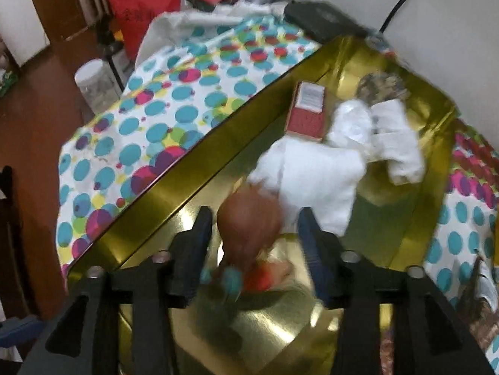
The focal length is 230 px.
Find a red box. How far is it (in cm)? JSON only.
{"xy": [307, 116], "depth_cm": 17.9}
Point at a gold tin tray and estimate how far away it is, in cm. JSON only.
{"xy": [165, 199], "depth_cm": 14.3}
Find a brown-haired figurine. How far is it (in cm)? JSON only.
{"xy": [250, 229], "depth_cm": 10.5}
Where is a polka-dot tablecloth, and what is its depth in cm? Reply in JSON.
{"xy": [165, 108], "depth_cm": 23.0}
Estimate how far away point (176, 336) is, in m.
0.118
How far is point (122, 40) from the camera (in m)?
0.356
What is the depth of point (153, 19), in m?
0.302
